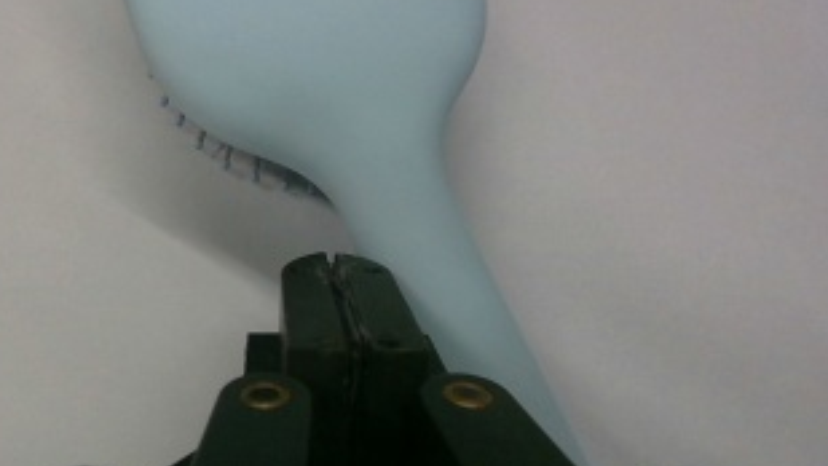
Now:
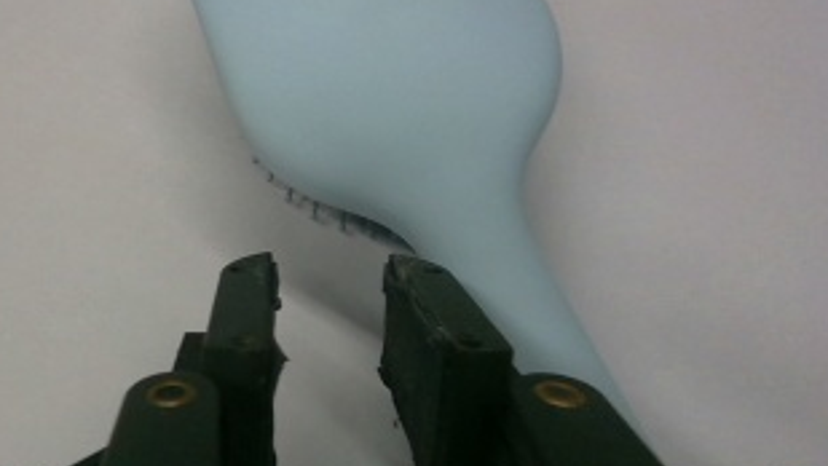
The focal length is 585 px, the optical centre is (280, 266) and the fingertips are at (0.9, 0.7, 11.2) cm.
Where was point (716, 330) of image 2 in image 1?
[620, 288]
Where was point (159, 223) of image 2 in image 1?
[61, 173]
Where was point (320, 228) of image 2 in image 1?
[235, 180]
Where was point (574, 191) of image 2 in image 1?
[493, 148]
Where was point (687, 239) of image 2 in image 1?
[597, 198]
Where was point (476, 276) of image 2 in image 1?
[395, 233]
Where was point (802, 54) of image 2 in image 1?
[710, 18]
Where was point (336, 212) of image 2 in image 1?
[251, 160]
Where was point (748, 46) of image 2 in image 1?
[663, 7]
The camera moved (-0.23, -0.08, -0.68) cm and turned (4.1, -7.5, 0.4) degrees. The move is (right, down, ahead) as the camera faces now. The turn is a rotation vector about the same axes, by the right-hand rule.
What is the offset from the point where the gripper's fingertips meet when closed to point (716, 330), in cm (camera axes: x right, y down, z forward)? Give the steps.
Same point in image 1: (620, 288)
Lens distortion: small, but the shift is too small to rely on once the turn is undone
Depth by eye ≈ 12.3 cm
Right of the camera = (x - centre x) × depth / focal length = (716 - 280) × 12.3 / 585 = 9.2 cm
Down from the camera = (y - centre y) × depth / focal length = (330 - 266) × 12.3 / 585 = 1.3 cm
Offset = (right, down, depth) - fingertips = (9.2, 1.3, 12.3) - (0.9, 0.7, 11.2) = (8.3, 0.6, 1.1) cm
Between the fingers? no
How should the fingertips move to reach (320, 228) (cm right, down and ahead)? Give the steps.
Same point in image 1: (235, 180)
Lens distortion: small
With the camera's turn undone = (235, 180) rotated by (-4.1, 7.5, -0.4) degrees = (311, 223)
Shift in x = 311 - 320 = -9 px, too small to triangulate
Depth by eye ≈ 14.7 cm
Right of the camera = (x - centre x) × depth / focal length = (320 - 280) × 14.7 / 585 = 1.0 cm
Down from the camera = (y - centre y) × depth / focal length = (228 - 266) × 14.7 / 585 = -1.0 cm
Offset = (right, down, depth) - fingertips = (1.0, -1.0, 14.7) - (0.9, 0.7, 11.2) = (0.1, -1.7, 3.5) cm
Between the fingers? no
